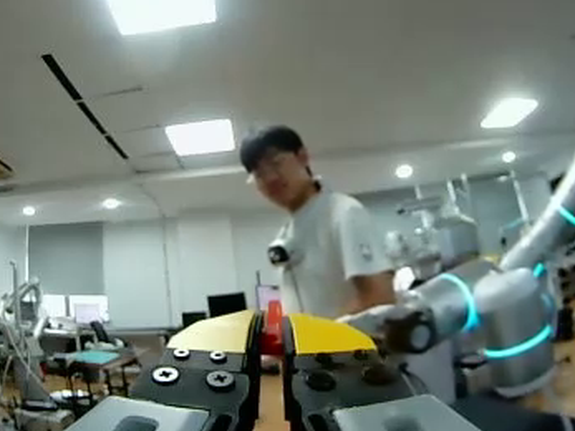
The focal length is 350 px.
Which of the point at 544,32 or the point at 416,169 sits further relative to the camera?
the point at 416,169

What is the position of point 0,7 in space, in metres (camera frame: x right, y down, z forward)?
(-1.589, -1.065, 1.179)

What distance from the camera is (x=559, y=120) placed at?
4.343 meters

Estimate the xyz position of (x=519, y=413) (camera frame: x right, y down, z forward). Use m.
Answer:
(0.450, 0.411, 0.497)

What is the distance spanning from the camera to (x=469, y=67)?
2.662 meters

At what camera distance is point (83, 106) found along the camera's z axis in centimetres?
232.8

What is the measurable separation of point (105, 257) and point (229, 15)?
14.594 feet

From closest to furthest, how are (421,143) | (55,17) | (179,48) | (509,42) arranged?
(55,17), (179,48), (509,42), (421,143)

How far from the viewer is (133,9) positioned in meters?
1.479

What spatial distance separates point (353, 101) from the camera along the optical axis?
3031 millimetres

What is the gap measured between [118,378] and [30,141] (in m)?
2.989

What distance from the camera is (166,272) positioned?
16.367ft

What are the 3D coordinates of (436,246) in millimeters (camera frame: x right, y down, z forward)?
(1046, 241, 2323)

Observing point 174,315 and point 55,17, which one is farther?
point 174,315

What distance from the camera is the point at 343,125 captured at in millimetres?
3473

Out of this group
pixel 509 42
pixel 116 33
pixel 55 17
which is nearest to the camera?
pixel 55 17

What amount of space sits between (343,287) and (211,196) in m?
3.930

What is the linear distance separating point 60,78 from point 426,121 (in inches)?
143.65

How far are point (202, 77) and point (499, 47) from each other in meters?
2.509

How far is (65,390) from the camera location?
3.349 m

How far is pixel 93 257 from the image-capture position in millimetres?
4948

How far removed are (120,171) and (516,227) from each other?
5697 mm

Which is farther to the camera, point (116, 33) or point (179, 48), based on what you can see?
point (179, 48)
